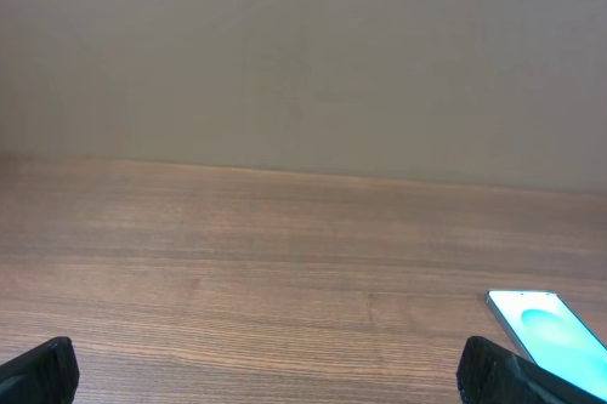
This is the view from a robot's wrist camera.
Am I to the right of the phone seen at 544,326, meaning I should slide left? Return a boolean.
false
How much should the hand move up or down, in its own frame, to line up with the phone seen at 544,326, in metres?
down by 0.164 metres
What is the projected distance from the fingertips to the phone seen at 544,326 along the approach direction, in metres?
0.195 metres
